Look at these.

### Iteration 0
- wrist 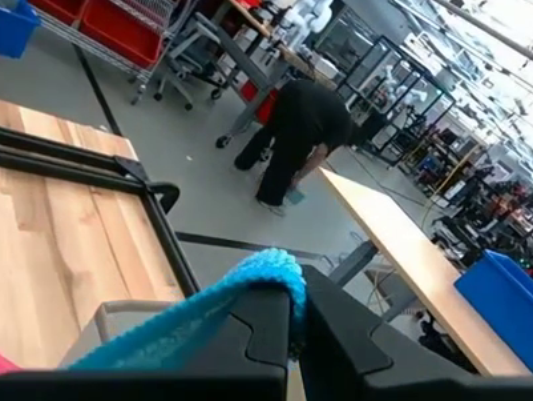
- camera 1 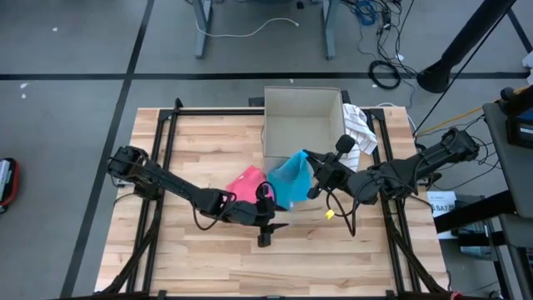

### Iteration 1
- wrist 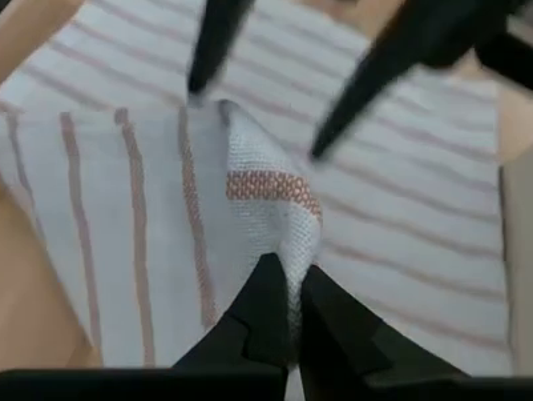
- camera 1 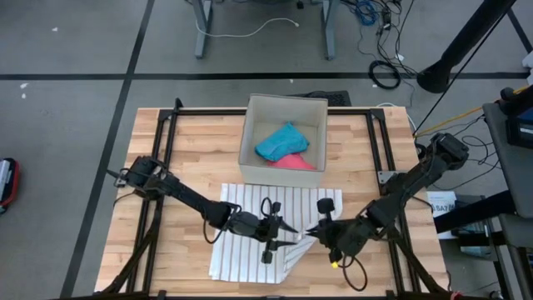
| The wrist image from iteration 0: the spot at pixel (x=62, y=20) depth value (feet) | 10 |

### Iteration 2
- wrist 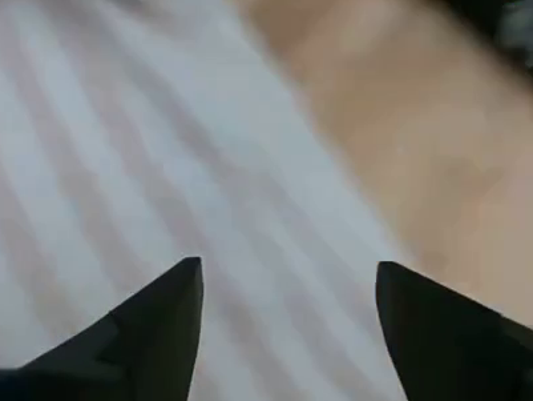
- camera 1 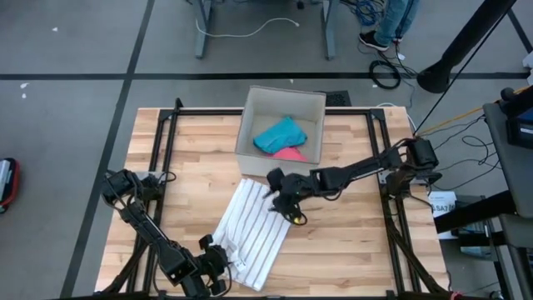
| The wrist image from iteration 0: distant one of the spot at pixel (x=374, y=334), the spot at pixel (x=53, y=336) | spot at pixel (x=53, y=336) |
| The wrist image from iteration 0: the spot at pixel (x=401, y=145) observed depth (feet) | 17 |
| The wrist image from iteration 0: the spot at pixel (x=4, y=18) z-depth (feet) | 6 |
